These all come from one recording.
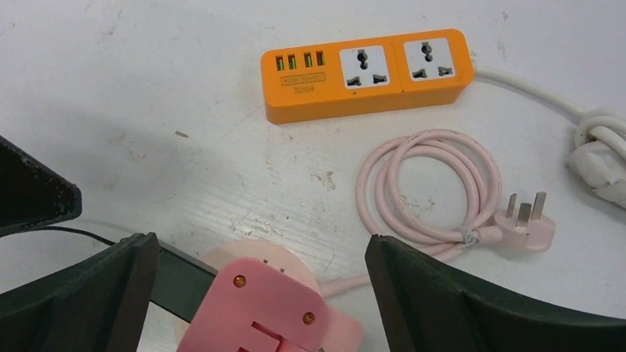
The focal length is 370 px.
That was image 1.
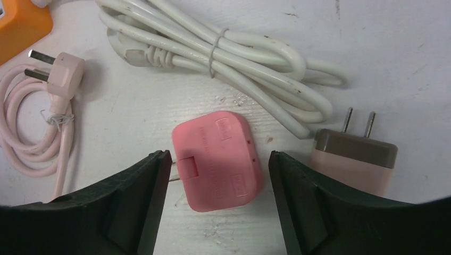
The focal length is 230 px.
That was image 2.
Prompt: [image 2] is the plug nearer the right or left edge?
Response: right

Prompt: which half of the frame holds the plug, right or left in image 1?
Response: left

